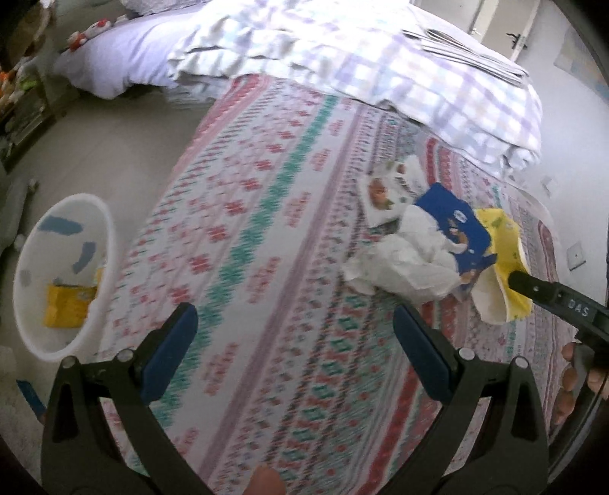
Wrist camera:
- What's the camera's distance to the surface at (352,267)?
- ~179 millimetres
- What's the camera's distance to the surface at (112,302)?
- ~134 millimetres
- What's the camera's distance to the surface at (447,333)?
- ~161 millimetres
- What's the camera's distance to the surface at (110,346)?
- ~118 millimetres
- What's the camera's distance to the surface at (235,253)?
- ~171 millimetres
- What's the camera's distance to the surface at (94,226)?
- ~216 millimetres
